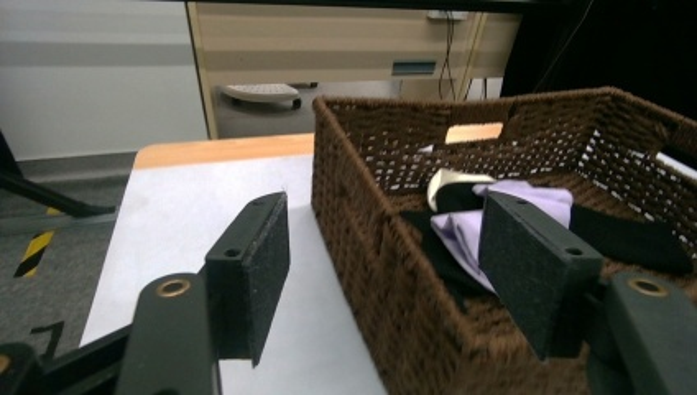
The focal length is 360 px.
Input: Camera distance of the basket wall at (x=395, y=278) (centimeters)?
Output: 20.5
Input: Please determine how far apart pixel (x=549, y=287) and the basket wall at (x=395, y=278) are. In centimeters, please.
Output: 13.7
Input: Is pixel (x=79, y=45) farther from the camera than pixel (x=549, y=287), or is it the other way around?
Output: pixel (x=79, y=45)
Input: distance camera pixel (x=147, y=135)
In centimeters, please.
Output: 142.7
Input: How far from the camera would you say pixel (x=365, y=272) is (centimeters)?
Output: 24.3
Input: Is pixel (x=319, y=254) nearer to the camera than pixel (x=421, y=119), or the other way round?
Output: pixel (x=319, y=254)
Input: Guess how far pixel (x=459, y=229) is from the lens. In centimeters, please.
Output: 31.1
